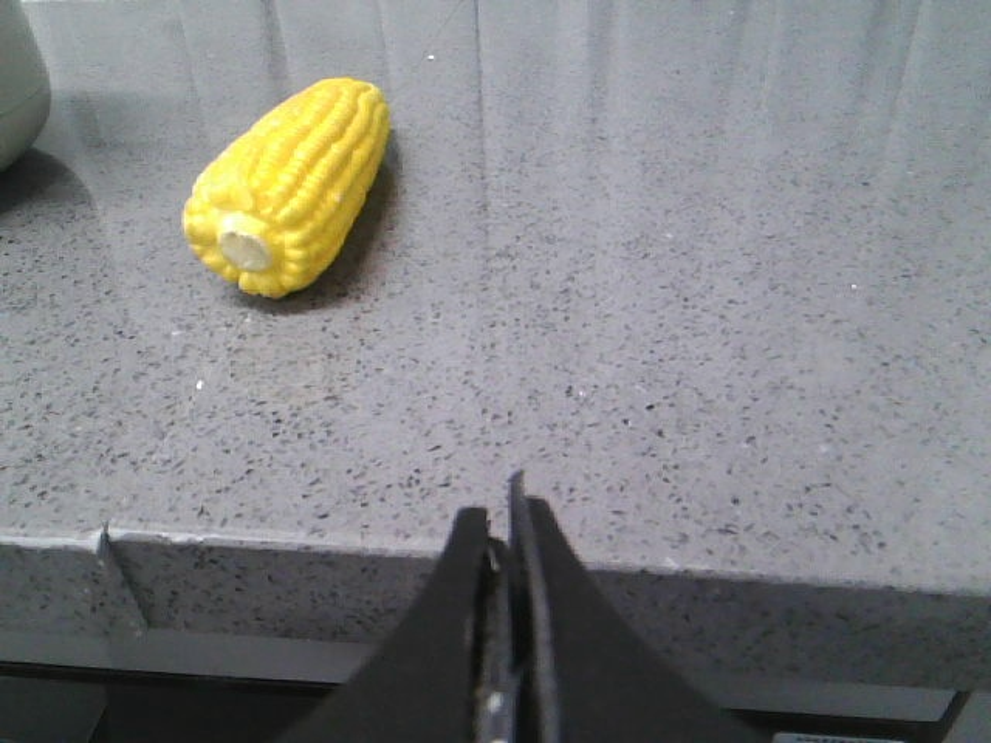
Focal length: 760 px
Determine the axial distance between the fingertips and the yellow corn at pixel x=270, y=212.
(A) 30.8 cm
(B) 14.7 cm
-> (B) 14.7 cm
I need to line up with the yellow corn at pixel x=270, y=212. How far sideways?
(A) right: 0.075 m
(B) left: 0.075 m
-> (B) left: 0.075 m
